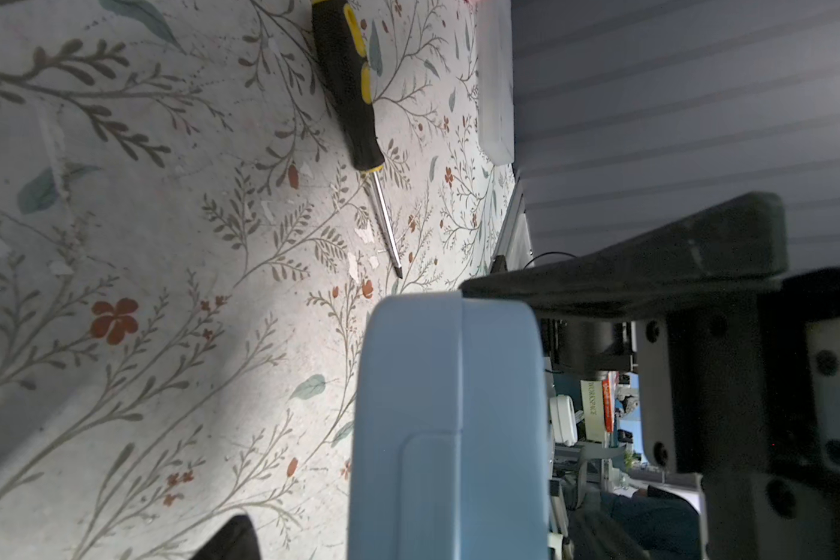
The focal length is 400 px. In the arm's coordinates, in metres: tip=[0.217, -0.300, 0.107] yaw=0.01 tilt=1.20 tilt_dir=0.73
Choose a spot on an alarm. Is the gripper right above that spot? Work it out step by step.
Alarm: at (447, 476)
Spot straight below the gripper: (169, 491)
Offset right in the image ≈ -0.021 m, ignoring height (the point only appears right of the landing spot because of the viewpoint)
Offset up in the image ≈ 0.017 m
Image right, in the arm's axes = (cos(yaw), sin(yaw)) = (cos(0.01), sin(0.01)) = (1.000, 0.010)
Image up, in the arm's axes = (-sin(yaw), cos(yaw)) = (-0.010, 1.000)
Move = offset right × image right + offset up × image up = -0.021 × (1.000, 0.010) + 0.017 × (-0.010, 1.000) = (-0.021, 0.017) m
New position = tip + move = (0.217, -0.300) + (-0.021, 0.017) = (0.196, -0.283) m
Distance to move = √((-0.021)² + 0.017²) = 0.027 m
Lined up (within 0.02 m)? 0.027 ≥ 0.02, so no
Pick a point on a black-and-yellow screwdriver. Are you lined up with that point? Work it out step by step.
Black-and-yellow screwdriver: at (349, 83)
Spot straight below the gripper: (169, 491)
Offset right in the image ≈ 0.059 m
Offset up in the image ≈ 0.177 m
Image right, in the arm's axes = (cos(yaw), sin(yaw)) = (cos(0.01), sin(0.01)) = (1.000, 0.010)
Image up, in the arm's axes = (-sin(yaw), cos(yaw)) = (-0.010, 1.000)
Move = offset right × image right + offset up × image up = 0.059 × (1.000, 0.010) + 0.177 × (-0.010, 1.000) = (0.057, 0.178) m
New position = tip + move = (0.217, -0.300) + (0.057, 0.178) = (0.274, -0.122) m
Distance to move = √(0.057² + 0.178²) = 0.187 m
Lined up (within 0.02 m)? 0.187 ≥ 0.02, so no
